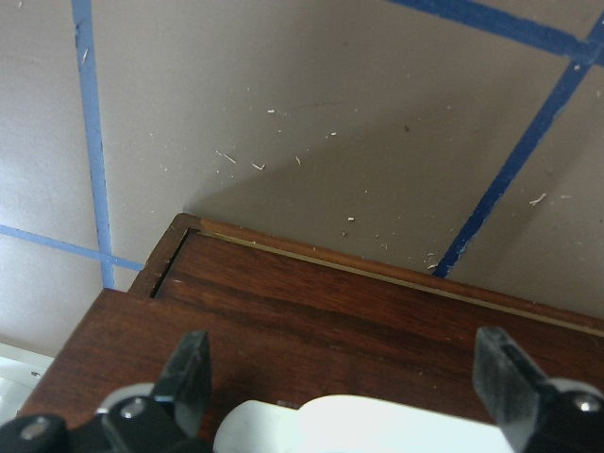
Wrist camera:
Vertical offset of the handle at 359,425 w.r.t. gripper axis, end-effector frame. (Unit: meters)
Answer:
0.054 m down
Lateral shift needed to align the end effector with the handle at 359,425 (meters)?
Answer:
0.010 m right
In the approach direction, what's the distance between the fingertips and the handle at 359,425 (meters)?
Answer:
0.022 m
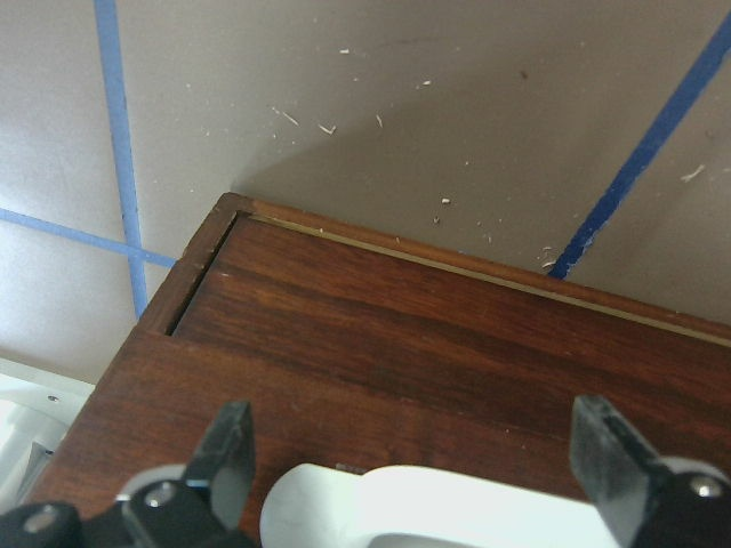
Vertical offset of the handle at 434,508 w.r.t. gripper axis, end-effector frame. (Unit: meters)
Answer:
0.048 m down
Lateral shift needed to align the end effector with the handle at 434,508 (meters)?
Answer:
0.009 m right
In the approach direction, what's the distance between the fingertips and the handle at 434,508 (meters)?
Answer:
0.017 m
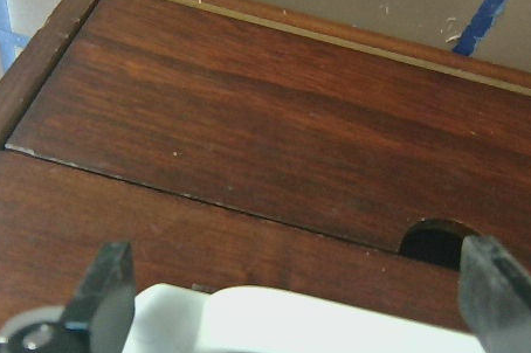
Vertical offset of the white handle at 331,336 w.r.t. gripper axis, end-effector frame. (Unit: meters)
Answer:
0.041 m down
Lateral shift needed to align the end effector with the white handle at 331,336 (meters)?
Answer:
0.013 m right
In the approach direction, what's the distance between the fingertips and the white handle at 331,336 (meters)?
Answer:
0.016 m
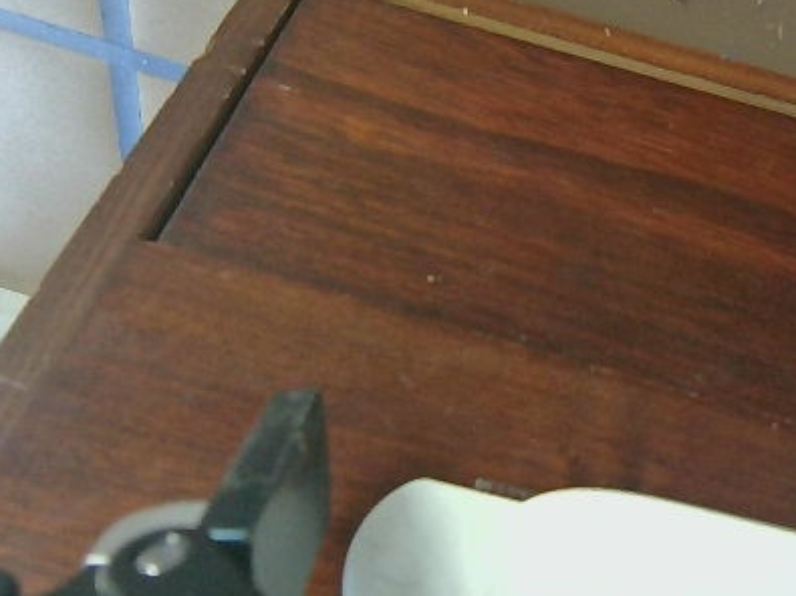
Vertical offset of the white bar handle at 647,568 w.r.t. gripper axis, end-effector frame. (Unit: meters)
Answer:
0.042 m down
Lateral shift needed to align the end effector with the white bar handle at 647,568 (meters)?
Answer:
0.009 m right
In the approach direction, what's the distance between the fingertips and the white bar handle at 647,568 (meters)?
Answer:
0.012 m
